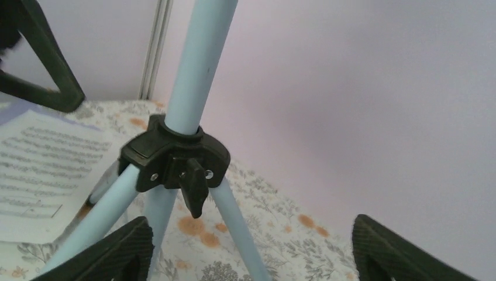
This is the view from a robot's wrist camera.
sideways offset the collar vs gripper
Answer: left: 0.040 m
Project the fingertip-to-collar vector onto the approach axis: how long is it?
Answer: 0.040 m
